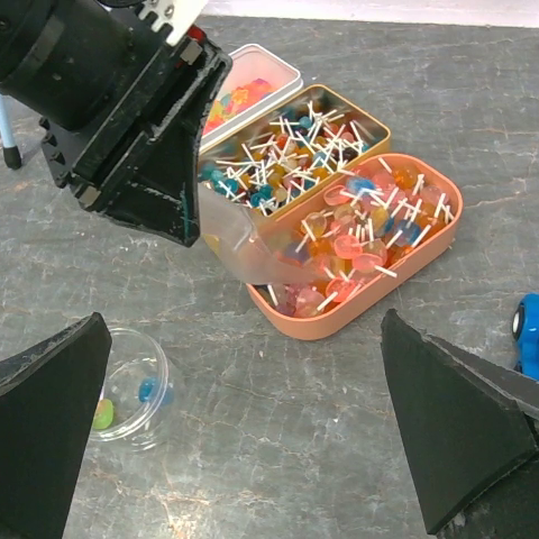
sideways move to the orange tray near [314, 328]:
5.2 cm right
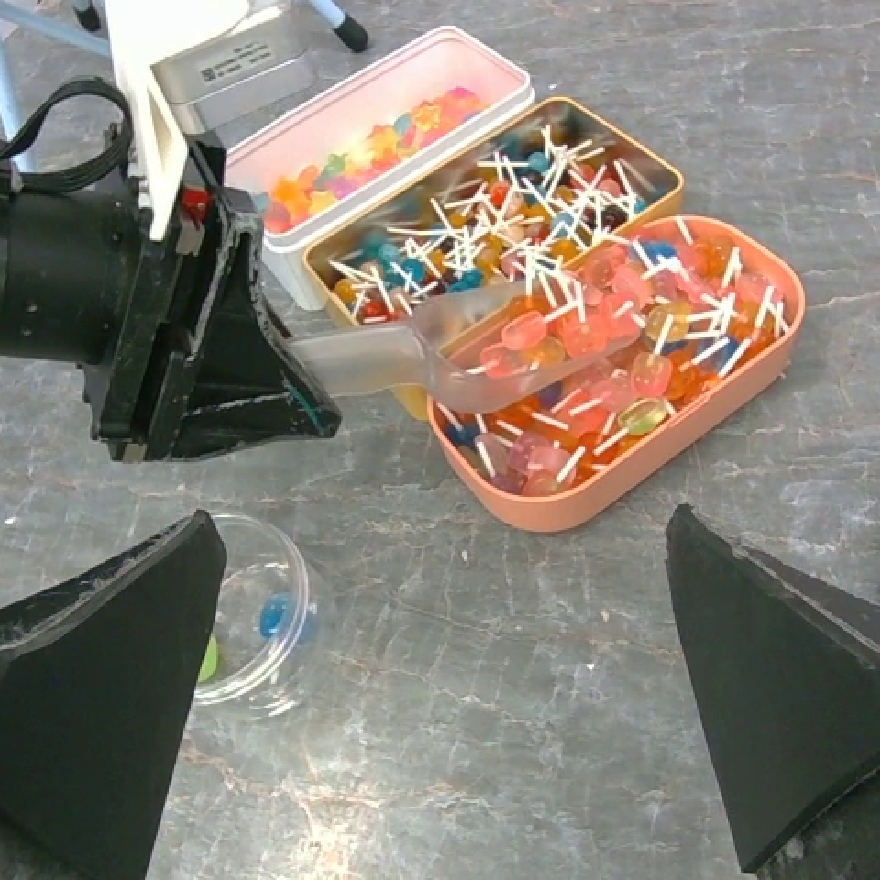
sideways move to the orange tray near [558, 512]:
5.0 cm right
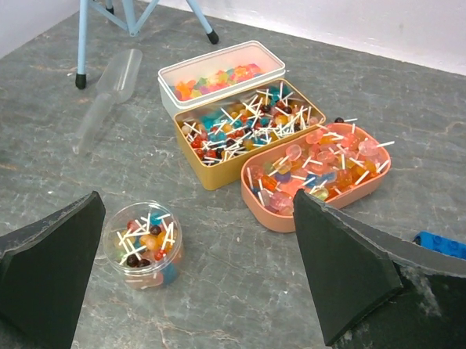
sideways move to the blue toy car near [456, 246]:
27.8 cm right
